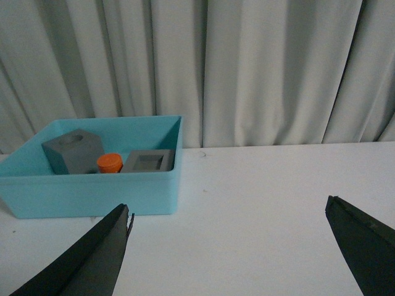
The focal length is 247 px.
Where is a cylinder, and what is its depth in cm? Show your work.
Pixel: (108, 162)
Opposite edges: (97, 162), (122, 162)
Size in the image = 122 - 97 = 25 px
Physical size: about 4.6 cm
Depth = focal length * physical size / size in the image = 247 * 4.6 / 25 = 45.4 cm
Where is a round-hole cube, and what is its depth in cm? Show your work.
Pixel: (73, 149)
Opposite edges: (44, 153), (103, 150)
Size in the image = sqrt((103 - 44)^2 + (153 - 150)^2) = 59 px
Physical size: about 12.4 cm
Depth = focal length * physical size / size in the image = 247 * 12.4 / 59 = 51.9 cm
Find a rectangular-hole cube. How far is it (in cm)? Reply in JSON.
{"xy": [148, 161], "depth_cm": 46.8}
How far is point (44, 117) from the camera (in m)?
0.59
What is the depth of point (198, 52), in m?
0.52
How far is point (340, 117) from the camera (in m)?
0.60
